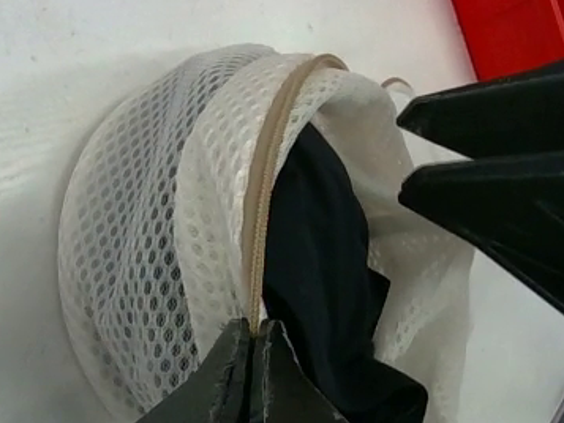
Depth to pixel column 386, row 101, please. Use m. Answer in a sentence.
By my estimate, pixel column 386, row 101 is 0.227 metres from the camera.
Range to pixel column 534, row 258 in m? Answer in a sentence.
The camera is separated from pixel column 534, row 258 by 0.184 metres.
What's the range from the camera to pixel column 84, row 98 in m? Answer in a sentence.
Pixel column 84, row 98 appears at a camera distance of 0.235 metres.
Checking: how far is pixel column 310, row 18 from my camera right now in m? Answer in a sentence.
Seen from the camera, pixel column 310, row 18 lies at a depth of 0.354 metres.
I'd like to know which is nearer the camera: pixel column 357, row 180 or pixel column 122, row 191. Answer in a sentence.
Measured from the camera, the closer of pixel column 357, row 180 and pixel column 122, row 191 is pixel column 122, row 191.
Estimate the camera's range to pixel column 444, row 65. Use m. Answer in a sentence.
The picture puts pixel column 444, row 65 at a depth of 0.471 metres.
